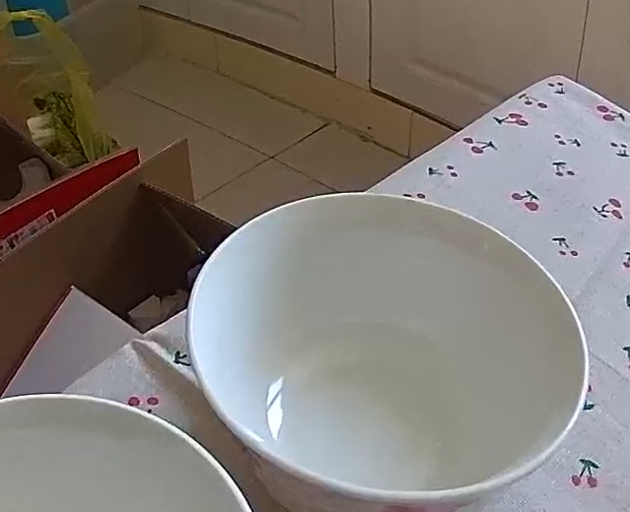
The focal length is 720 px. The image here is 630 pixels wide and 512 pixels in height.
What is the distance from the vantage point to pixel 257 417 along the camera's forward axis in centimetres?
22.0

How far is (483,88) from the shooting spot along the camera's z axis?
3.739 ft

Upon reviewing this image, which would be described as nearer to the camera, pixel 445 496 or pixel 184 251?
pixel 445 496

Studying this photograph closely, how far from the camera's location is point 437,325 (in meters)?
0.235

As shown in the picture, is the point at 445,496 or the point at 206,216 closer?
the point at 445,496

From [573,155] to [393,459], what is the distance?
207mm

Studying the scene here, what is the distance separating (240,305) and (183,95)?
1.371m

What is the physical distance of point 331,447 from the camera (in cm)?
22.4

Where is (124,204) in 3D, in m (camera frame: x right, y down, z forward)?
(-0.177, -0.051, 0.680)

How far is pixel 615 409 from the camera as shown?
0.243 metres

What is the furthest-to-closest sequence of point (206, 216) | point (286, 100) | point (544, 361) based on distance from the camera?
point (286, 100) > point (206, 216) > point (544, 361)

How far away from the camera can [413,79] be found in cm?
123.2

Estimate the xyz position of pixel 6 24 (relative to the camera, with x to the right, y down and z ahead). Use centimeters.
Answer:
(-46.4, -39.6, 107.5)

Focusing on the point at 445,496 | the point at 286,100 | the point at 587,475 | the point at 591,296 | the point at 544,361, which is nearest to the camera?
the point at 445,496

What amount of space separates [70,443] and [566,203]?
0.831ft

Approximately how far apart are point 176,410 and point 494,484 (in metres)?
0.116

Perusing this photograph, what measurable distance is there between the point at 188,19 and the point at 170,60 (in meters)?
0.121

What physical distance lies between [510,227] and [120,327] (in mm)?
412

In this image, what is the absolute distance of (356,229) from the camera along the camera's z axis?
0.232 m

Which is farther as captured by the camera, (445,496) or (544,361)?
(544,361)

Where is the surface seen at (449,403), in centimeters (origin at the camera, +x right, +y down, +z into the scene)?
(4.5, 4.6, 23.6)

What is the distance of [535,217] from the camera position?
0.317m

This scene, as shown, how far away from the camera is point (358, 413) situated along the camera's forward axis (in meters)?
0.235
